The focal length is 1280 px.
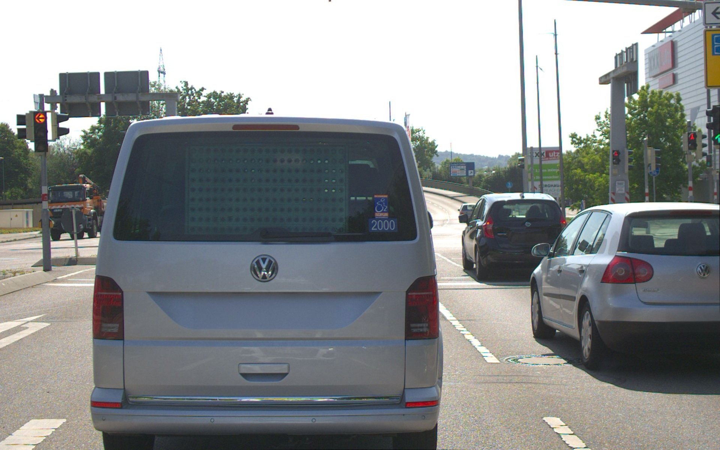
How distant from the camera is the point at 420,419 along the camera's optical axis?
6233 millimetres

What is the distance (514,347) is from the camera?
1310 centimetres

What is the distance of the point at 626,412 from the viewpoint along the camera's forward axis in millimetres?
9067

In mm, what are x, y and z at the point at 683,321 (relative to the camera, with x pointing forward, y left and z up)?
(10299, -2614, -808)

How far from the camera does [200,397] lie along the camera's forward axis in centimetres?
625

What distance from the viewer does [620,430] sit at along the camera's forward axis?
27.7 feet

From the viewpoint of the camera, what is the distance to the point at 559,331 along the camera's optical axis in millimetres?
13365

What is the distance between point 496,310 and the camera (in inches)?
679

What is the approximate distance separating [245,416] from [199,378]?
0.94ft

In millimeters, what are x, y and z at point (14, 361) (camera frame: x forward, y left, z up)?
(11949, 3187, -1304)

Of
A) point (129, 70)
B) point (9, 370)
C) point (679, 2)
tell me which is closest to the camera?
point (9, 370)

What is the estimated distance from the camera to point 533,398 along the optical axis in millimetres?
9776

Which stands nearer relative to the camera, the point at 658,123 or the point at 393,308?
the point at 393,308

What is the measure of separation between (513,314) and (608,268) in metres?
5.66

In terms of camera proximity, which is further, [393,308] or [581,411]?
[581,411]

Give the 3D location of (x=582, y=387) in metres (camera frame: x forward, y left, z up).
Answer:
(10.29, -1.80, -1.33)

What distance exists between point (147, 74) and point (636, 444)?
45910 millimetres

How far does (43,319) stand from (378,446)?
1045 centimetres

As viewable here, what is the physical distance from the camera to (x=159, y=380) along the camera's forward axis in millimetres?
6248

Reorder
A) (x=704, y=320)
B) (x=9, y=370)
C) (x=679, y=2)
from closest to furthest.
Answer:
(x=704, y=320)
(x=9, y=370)
(x=679, y=2)

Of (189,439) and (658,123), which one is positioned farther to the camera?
(658,123)

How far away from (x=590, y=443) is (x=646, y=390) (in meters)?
2.31

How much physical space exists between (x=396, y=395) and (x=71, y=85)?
47660 mm
